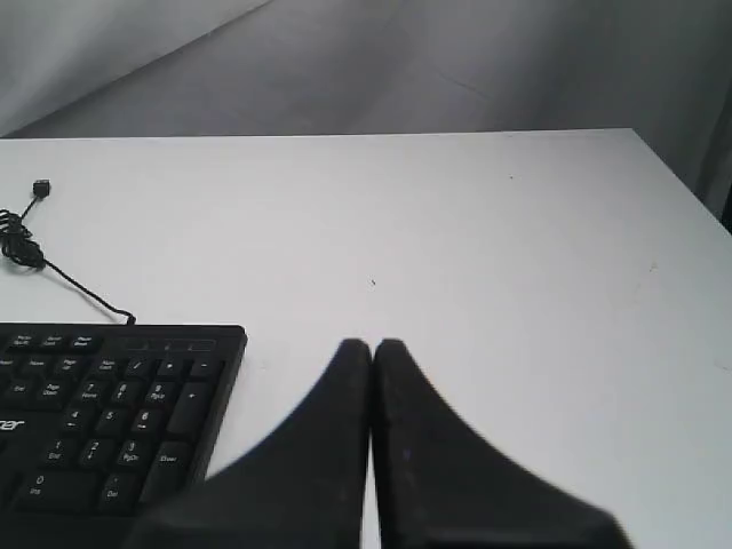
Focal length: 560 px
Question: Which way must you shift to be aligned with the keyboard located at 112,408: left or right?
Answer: left

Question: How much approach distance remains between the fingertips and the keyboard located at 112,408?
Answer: about 16.3 centimetres

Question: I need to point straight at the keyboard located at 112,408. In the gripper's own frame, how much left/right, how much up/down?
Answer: 13.8 centimetres to the left, then 11.6 centimetres down

